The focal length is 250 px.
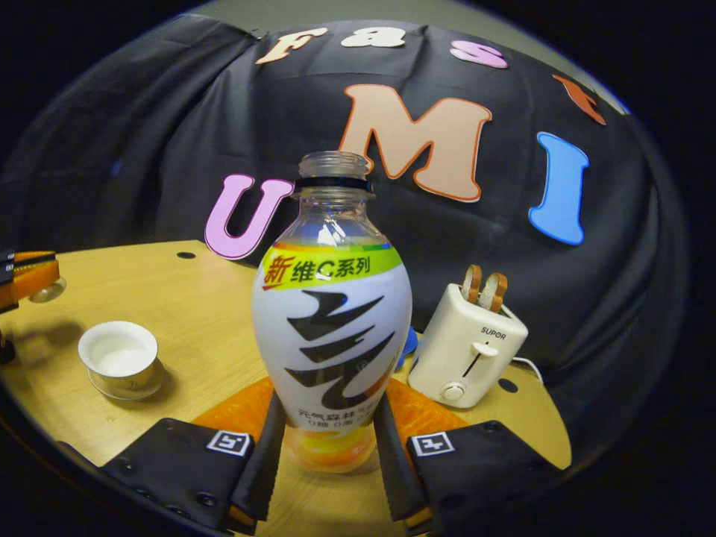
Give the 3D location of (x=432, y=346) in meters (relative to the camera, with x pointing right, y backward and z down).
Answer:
(0.112, -0.323, 0.127)

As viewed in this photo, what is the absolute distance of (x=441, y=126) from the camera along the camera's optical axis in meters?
0.502

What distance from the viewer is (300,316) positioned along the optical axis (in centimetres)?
6.8

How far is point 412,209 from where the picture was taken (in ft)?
1.937

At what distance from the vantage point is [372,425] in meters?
0.100

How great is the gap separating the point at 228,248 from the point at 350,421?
0.771m

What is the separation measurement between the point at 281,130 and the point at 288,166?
171mm

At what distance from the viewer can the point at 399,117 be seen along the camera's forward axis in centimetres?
52.1

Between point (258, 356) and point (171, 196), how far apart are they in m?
0.852

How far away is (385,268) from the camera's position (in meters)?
0.079

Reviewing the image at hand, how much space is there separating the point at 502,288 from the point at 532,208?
0.354 meters

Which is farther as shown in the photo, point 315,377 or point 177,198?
point 177,198

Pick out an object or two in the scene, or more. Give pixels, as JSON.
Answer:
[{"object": "uncapped water bottle", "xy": [331, 329]}]

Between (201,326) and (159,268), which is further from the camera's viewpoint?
(159,268)

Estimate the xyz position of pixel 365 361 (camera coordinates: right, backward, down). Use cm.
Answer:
(0.3, -7.4, 3.5)

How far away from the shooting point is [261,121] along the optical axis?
67.2 centimetres

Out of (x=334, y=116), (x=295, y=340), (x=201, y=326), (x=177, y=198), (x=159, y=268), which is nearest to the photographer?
(x=295, y=340)

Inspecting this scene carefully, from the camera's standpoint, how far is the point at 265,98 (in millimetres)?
647
